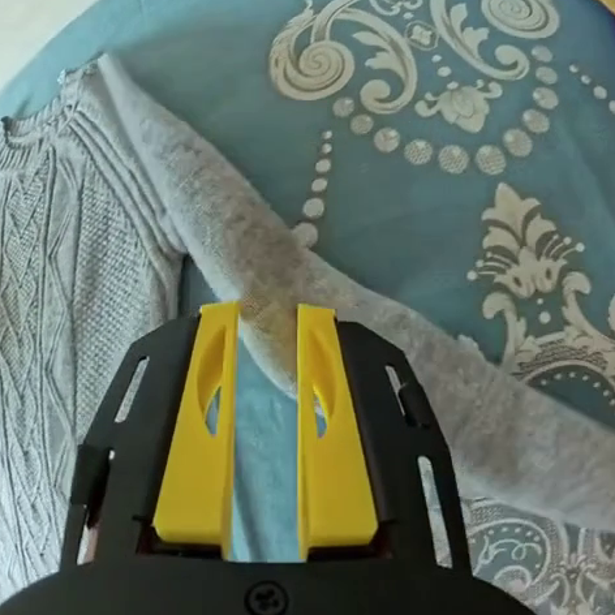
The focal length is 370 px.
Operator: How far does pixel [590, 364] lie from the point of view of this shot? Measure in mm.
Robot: 164 millimeters from the camera.
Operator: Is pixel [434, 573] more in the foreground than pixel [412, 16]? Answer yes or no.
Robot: yes
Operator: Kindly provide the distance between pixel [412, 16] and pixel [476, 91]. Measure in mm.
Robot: It's about 81 millimeters.
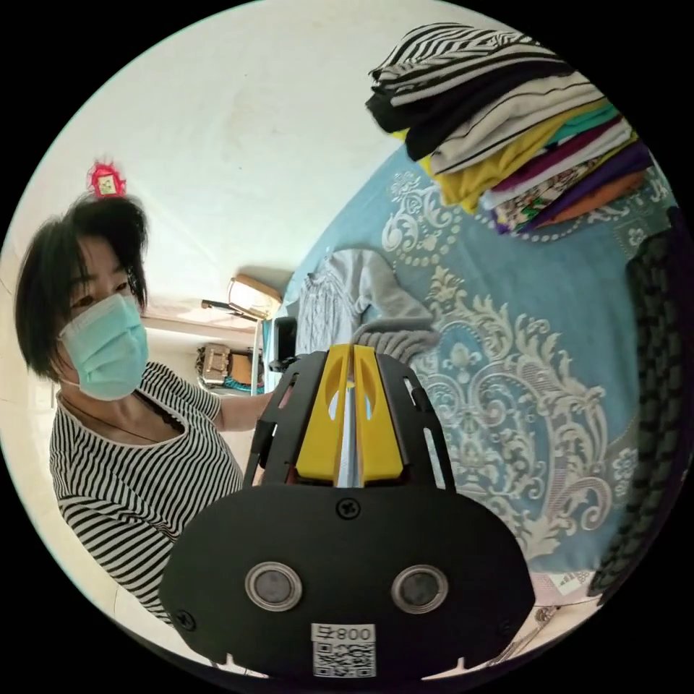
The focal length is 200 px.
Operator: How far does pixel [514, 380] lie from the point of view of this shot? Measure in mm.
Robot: 183 millimeters from the camera.
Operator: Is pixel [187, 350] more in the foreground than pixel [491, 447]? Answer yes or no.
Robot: no
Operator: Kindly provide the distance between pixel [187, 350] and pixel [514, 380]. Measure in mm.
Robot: It's about 3449 millimeters.
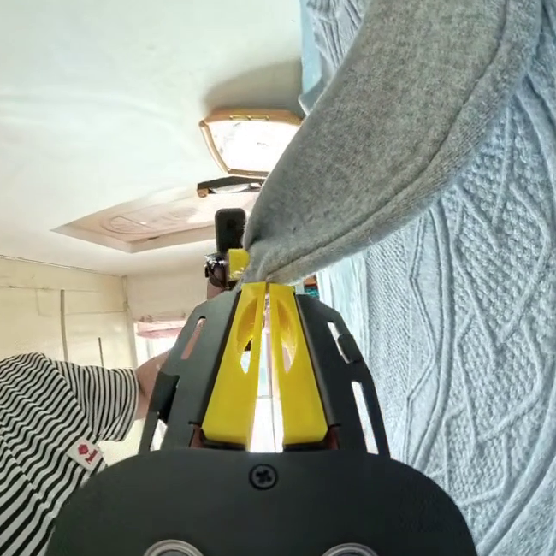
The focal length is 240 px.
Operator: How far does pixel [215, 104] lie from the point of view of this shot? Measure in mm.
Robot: 604 millimeters from the camera.
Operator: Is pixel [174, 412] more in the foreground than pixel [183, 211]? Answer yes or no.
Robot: yes
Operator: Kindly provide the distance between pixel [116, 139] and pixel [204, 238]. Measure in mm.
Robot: It's about 1389 millimeters.
